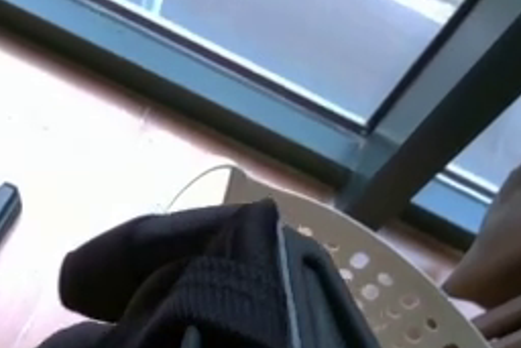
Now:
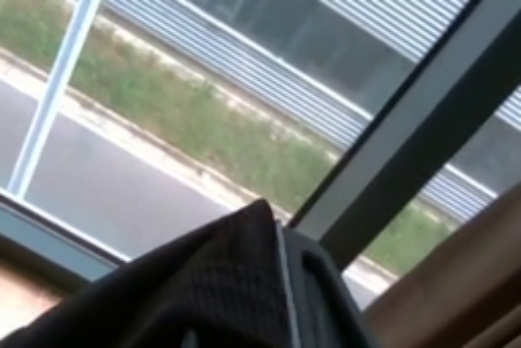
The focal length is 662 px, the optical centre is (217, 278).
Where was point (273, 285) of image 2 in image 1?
on the gripper
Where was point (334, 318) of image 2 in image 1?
on the gripper
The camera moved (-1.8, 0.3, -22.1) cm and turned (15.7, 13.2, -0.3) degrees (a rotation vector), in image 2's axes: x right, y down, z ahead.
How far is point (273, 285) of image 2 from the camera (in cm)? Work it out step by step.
Match in image 1: it moves with the camera, so can't triangulate
Estimated depth ~ 12.6 cm
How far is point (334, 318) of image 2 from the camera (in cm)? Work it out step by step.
Match in image 1: it moves with the camera, so can't triangulate
Estimated depth ~ 12.4 cm
